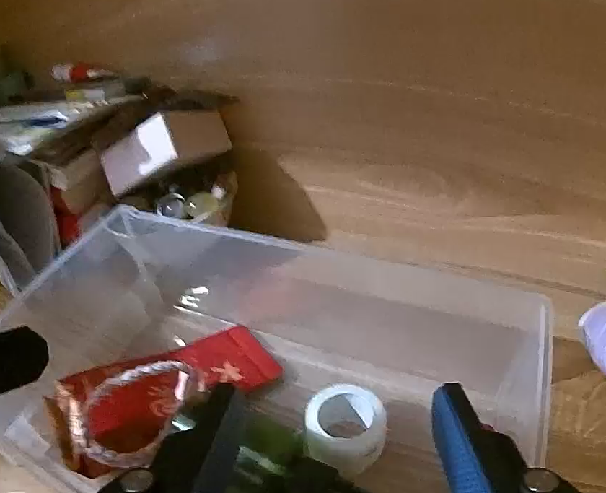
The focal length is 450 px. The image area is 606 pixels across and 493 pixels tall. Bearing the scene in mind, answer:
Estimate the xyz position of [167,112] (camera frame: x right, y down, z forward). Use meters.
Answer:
(-0.092, -0.091, 0.284)

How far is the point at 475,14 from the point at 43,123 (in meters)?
0.290

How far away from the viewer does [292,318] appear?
25.8 centimetres

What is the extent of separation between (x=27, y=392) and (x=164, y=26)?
0.916 feet

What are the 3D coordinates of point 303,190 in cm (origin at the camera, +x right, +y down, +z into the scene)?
(0.0, -4.3, 34.6)

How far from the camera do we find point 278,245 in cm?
22.9

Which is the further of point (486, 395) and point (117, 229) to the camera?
point (117, 229)

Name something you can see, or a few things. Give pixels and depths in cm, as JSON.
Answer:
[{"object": "black cap", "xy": [300, 478], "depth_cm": 16.6}, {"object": "white tape roll", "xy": [347, 420], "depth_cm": 20.6}]

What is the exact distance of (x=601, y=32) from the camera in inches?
7.56

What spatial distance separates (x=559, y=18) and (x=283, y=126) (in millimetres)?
204

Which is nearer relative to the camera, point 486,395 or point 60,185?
point 486,395

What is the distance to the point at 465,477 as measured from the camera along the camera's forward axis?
0.256 feet

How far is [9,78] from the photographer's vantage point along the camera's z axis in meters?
0.388

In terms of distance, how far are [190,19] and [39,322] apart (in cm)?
23.7

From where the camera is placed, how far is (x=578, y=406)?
21.0 cm

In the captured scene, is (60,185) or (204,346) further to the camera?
(60,185)

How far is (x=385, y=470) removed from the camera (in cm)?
19.8

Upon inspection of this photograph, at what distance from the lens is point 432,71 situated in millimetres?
255
